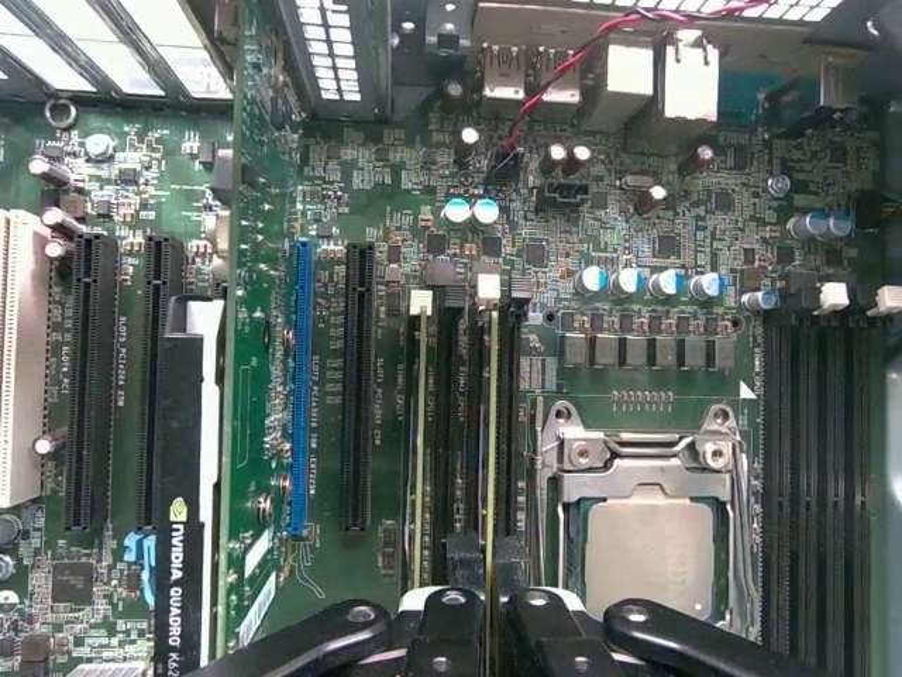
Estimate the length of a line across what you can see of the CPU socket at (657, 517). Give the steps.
Physical size ≈ 7.3 cm
Endpoints: (539, 516), (750, 519)
Apparent size = √((750 - 539)² + (519 - 516)²) = 211 px
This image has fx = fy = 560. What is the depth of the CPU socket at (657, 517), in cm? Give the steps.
Distance = focal length · physical size / apparent size = 560 · 7.3 / 211 = 19.4 cm
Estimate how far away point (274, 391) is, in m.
0.143
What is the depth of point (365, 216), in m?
0.184
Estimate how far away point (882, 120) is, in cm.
20.1
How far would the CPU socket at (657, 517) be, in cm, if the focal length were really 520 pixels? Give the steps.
Distance = focal length · physical size / apparent size = 520 · 7.3 / 211 = 18.0 cm
